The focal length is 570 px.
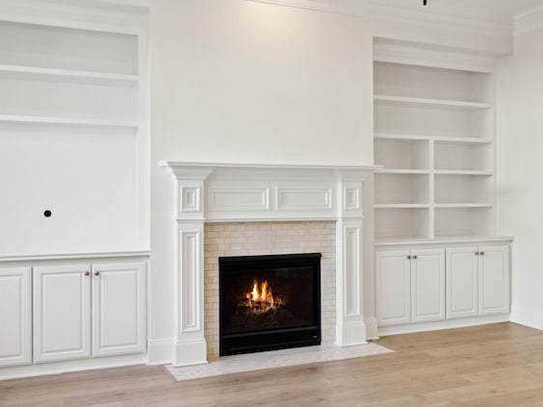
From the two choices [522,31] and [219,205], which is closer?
[219,205]

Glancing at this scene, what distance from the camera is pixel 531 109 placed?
5.35 metres

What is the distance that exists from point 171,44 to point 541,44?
340 cm

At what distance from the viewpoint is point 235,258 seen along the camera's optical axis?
14.6 feet

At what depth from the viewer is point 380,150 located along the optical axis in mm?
5477

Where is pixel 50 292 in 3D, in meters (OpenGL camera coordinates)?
(-1.55, -0.63, -4.00)

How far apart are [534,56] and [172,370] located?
168 inches

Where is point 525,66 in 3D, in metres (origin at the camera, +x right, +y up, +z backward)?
(2.42, 1.30, -5.42)

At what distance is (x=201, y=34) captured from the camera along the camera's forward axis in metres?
4.36

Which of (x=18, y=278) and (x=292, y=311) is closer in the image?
(x=18, y=278)

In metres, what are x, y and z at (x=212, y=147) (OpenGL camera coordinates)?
(-0.46, 0.43, -4.39)

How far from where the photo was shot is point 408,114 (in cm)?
561

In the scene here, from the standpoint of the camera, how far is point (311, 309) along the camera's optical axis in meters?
4.77

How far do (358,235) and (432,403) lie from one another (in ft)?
5.51

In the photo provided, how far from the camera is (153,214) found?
4225 millimetres

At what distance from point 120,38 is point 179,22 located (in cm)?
56

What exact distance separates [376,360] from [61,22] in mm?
3451

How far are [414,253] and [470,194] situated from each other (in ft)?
4.01

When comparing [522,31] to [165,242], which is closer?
[165,242]

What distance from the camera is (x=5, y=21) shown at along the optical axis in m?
4.21

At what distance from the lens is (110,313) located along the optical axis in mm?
4140
